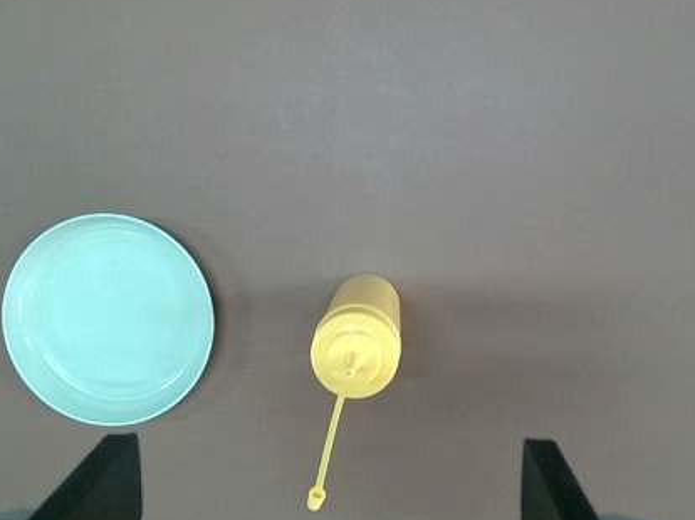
Input: How far away is the yellow bottle from the hand's fingertips? Reply in plain English.
Output: Right now, the yellow bottle is 0.281 m from the gripper tips.
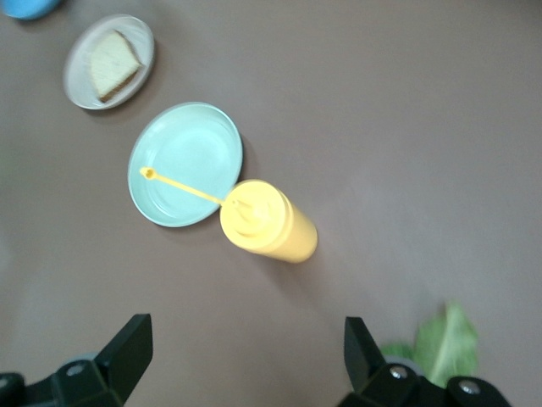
Input: How far away is the yellow bottle from the hand's fingertips? Reply in plain English.
Output: Right now, the yellow bottle is 0.123 m from the gripper tips.
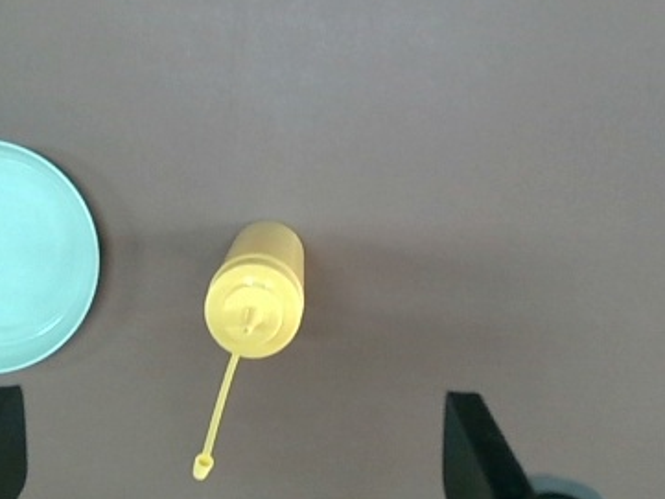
Input: How far away is the yellow bottle from the hand's fingertips? Reply in plain English.
Output: Right now, the yellow bottle is 0.281 m from the gripper tips.
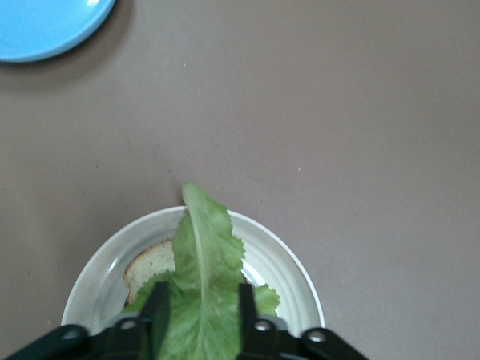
Input: How far away is the lettuce from the hand's fingertips? Reply in plain English.
Output: Right now, the lettuce is 0.028 m from the gripper tips.
